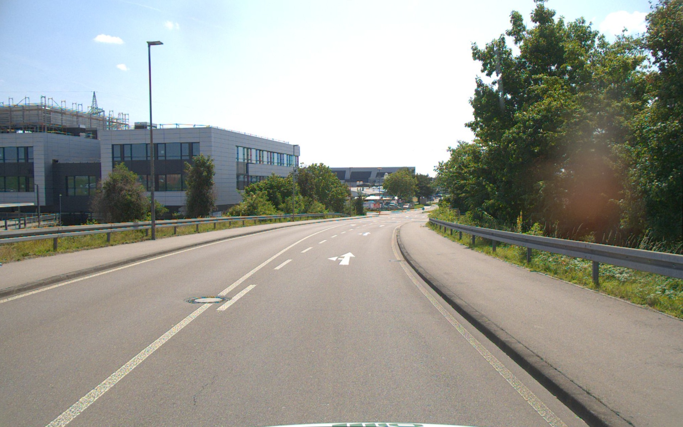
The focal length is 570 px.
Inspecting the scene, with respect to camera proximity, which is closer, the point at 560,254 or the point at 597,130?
the point at 560,254

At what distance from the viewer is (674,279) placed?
9092 mm

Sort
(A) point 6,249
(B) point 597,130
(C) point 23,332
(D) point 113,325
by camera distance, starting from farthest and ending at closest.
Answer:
(B) point 597,130
(A) point 6,249
(D) point 113,325
(C) point 23,332

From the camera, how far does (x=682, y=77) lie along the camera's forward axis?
11210 millimetres

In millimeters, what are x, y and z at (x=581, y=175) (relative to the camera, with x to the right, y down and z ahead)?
(8009, -1138, 19671)

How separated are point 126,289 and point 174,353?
16.9 feet

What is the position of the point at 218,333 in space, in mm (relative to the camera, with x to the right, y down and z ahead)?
(-1551, 1429, 6961)

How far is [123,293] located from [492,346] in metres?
6.62

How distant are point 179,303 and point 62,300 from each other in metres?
1.87

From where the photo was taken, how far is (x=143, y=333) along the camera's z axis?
6804 mm

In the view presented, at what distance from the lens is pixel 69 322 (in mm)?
7527

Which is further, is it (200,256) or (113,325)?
(200,256)

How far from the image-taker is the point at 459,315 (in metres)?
8.48

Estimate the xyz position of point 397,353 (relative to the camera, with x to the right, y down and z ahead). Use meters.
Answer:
(0.55, 1.49, 6.27)

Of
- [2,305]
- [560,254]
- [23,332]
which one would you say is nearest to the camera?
[23,332]

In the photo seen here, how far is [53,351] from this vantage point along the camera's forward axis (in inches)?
234

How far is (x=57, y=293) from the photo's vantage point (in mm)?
10047

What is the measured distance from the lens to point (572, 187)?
19681mm

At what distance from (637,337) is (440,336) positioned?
2.16m

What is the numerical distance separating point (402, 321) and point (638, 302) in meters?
3.50

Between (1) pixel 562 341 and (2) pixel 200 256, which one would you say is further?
(2) pixel 200 256

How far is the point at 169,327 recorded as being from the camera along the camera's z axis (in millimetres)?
7313

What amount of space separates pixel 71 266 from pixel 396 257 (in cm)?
957
